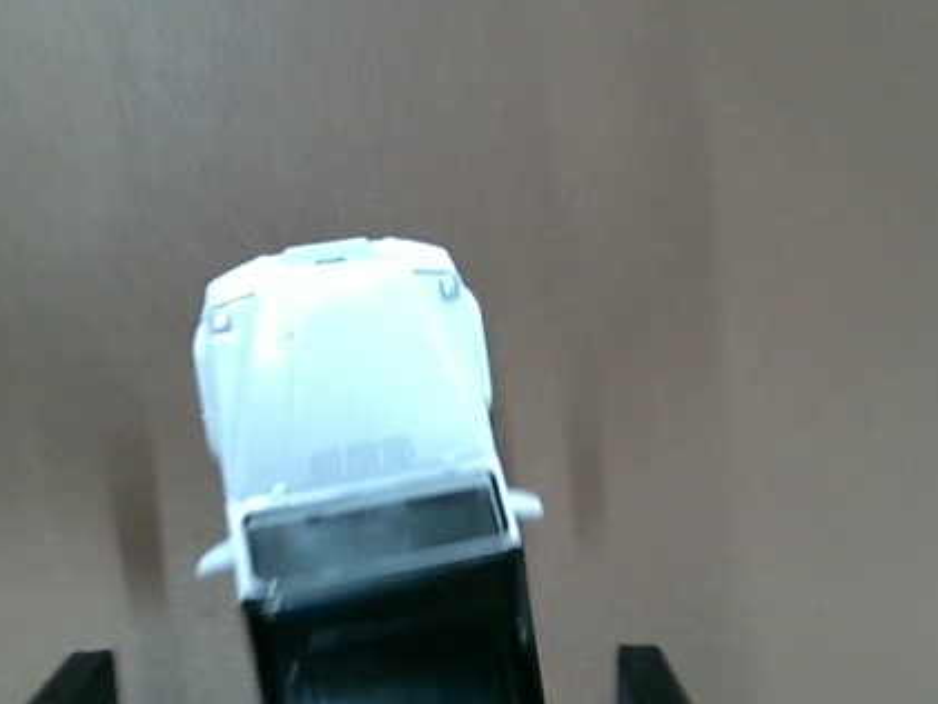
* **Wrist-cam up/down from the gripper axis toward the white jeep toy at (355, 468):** Up
